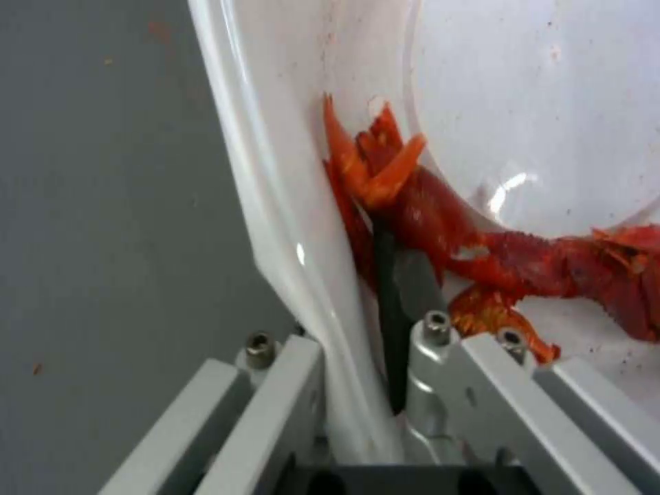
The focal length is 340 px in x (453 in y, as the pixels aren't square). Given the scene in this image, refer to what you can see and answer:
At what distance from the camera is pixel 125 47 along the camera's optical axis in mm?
160

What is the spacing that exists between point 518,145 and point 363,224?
0.077m

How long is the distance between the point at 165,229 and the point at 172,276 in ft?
0.052

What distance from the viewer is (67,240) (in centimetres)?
12.8

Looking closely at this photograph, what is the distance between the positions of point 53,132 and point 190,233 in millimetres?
69

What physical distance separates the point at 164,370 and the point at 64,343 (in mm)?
36

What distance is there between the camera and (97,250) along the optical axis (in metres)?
0.129

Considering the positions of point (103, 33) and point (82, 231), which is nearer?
point (82, 231)

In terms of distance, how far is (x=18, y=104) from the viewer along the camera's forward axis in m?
0.143

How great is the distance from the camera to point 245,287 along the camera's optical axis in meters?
0.133

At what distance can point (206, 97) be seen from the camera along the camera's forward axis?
0.517 ft

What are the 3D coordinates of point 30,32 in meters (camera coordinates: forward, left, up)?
(0.155, 0.140, 0.075)

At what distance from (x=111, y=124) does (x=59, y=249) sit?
0.046 metres

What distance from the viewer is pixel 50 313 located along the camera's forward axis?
0.120m

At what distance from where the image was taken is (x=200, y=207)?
5.54 inches

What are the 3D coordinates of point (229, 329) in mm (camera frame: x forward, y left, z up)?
(127, 38, -24)

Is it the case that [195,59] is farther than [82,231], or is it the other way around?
[195,59]

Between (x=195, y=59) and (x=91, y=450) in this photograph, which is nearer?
(x=91, y=450)

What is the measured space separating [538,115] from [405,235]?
0.252 ft

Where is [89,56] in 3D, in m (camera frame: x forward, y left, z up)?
(0.156, 0.113, 0.067)

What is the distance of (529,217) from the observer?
144 millimetres
